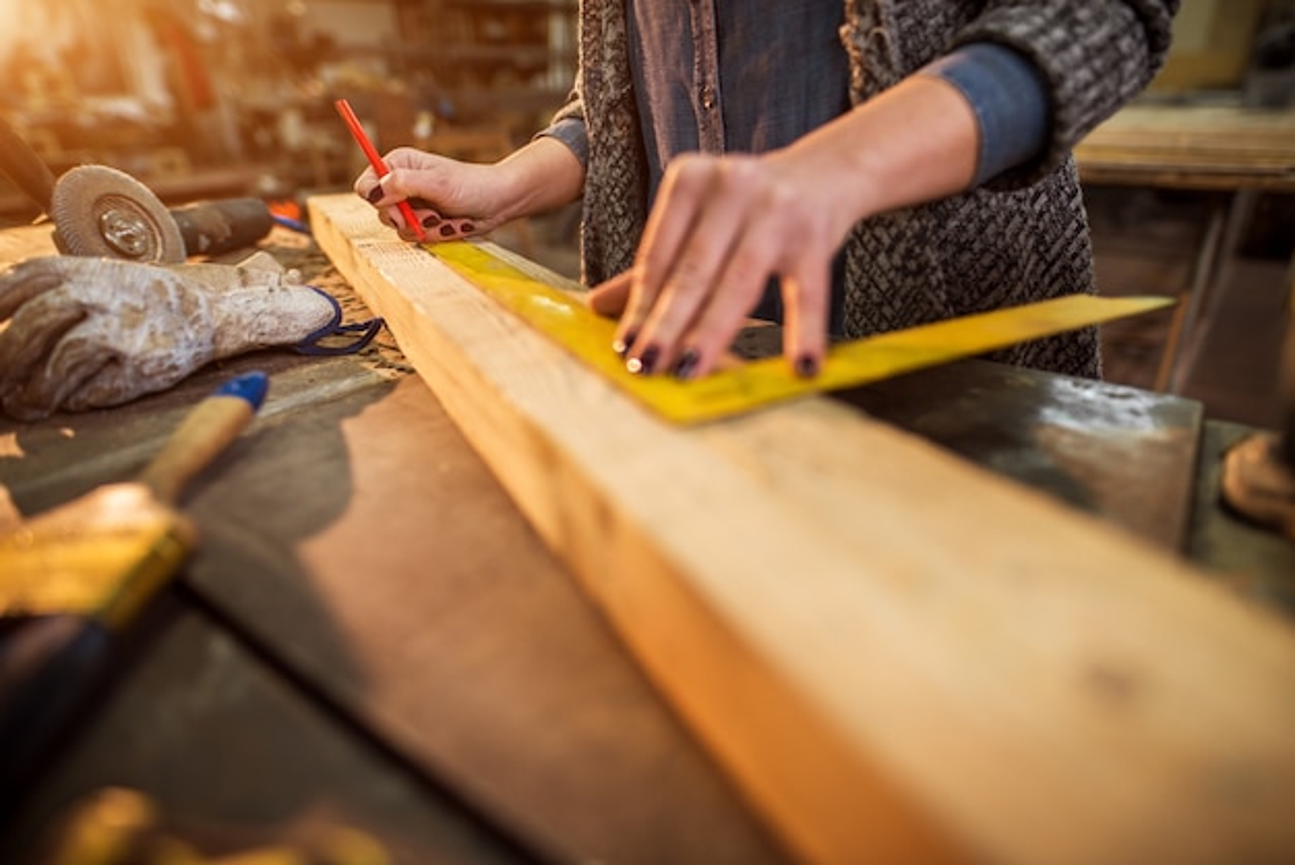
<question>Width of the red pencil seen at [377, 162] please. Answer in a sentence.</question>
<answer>A gripper closing on the red pencil seen at [377, 162] needs an opening of about 0.9 cm.</answer>
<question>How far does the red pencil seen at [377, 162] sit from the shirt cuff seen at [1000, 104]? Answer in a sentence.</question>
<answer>The shirt cuff seen at [1000, 104] and the red pencil seen at [377, 162] are 47.5 cm apart.</answer>
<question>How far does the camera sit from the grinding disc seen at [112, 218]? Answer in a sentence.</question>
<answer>The grinding disc seen at [112, 218] has a depth from the camera of 65.6 cm.</answer>
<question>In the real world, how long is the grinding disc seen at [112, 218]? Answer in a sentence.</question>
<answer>The object referred to as the grinding disc seen at [112, 218] is roughly 11.7 cm long.</answer>
